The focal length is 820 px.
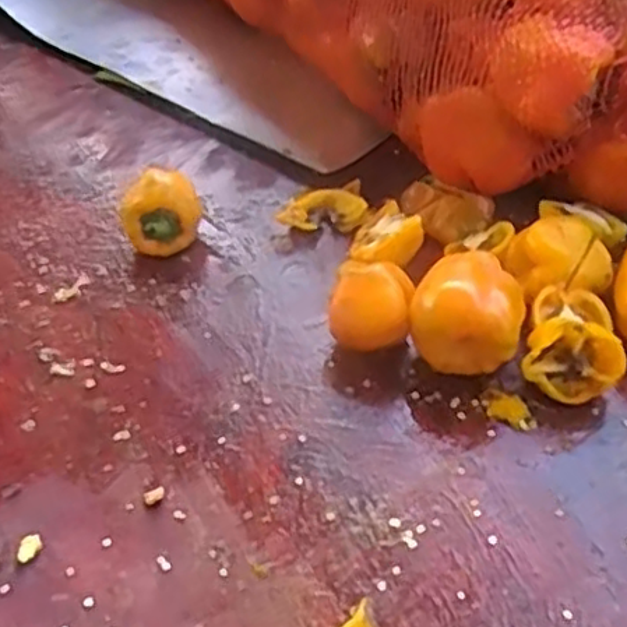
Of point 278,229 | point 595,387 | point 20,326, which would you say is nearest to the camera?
point 595,387

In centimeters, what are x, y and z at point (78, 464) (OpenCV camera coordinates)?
(-13.7, 8.7, 49.4)

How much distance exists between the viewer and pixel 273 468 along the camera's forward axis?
489 mm

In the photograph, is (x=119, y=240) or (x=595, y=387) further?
(x=119, y=240)

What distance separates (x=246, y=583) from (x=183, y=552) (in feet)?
0.128

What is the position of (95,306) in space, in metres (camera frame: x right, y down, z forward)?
(-0.152, -0.006, 0.581)

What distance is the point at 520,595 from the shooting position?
431mm

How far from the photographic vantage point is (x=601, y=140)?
577 mm

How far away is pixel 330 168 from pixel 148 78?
0.226 metres

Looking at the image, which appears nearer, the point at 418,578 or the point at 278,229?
the point at 418,578

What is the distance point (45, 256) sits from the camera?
617mm

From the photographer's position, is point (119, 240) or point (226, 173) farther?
point (226, 173)

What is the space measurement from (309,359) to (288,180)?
0.202m

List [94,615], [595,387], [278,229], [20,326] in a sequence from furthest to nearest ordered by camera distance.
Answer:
1. [278,229]
2. [20,326]
3. [595,387]
4. [94,615]

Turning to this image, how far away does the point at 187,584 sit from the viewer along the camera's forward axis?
1.453 ft

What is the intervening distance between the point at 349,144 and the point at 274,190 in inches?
3.71

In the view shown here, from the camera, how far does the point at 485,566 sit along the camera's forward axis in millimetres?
442

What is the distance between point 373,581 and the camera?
0.439 metres

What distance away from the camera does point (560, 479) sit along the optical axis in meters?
0.476

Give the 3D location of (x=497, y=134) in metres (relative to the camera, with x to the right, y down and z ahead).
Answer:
(0.134, -0.130, 0.586)

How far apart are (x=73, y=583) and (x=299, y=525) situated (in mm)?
121

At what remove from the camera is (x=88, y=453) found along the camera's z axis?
0.499 m

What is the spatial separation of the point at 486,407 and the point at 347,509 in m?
0.111
